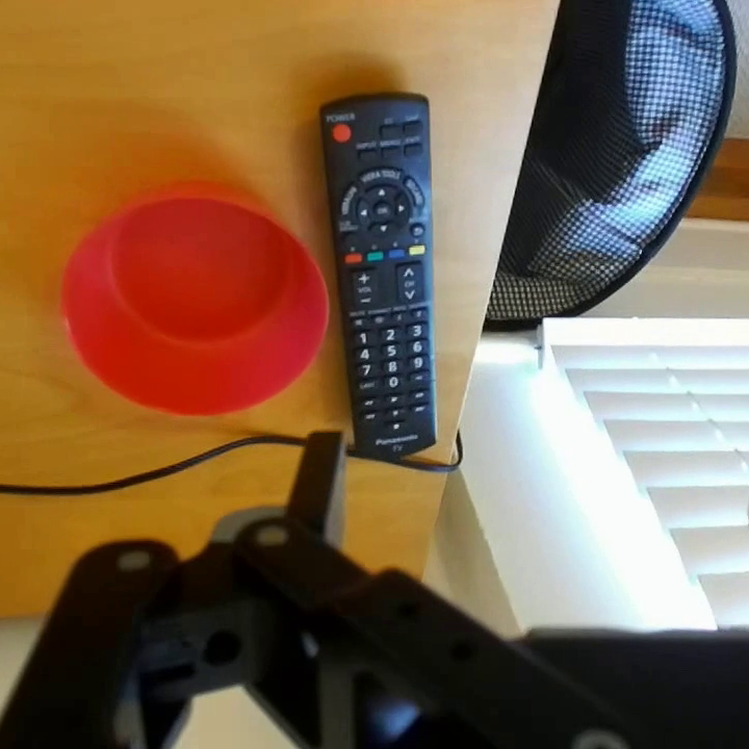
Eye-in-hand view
<question>How wide should I open the fingers to get around the black remote? Don't use digits.</question>
<answer>Five centimetres.</answer>
<question>Checking: how far is the black remote from my camera right now? Don't use digits.</question>
<answer>Thirty-nine centimetres.</answer>
<question>What's the camera's distance to the pink bowl? Don't use digits.</question>
<answer>Forty centimetres.</answer>
